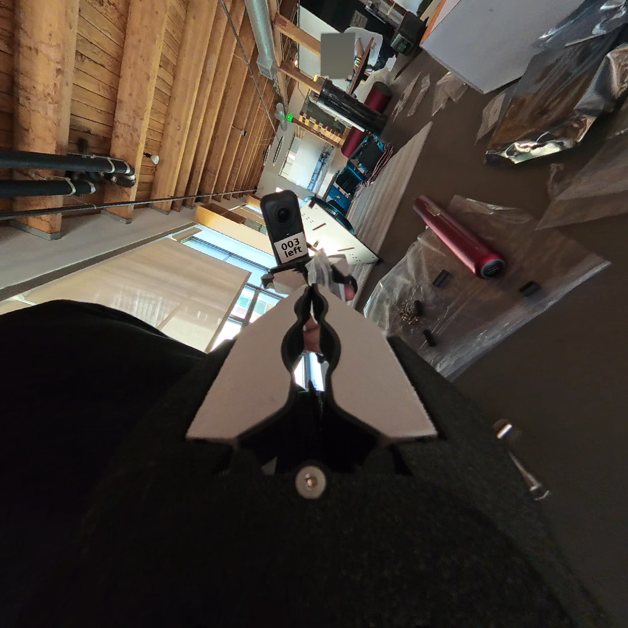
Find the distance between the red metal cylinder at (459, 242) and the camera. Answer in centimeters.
around 20.4 cm
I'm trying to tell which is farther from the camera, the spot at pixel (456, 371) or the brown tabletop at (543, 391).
the spot at pixel (456, 371)
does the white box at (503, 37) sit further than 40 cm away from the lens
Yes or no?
no
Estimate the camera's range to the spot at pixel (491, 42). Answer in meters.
around 0.215 m
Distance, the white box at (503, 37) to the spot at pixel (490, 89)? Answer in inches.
around 2.8 in
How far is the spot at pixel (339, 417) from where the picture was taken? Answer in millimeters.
around 69 mm
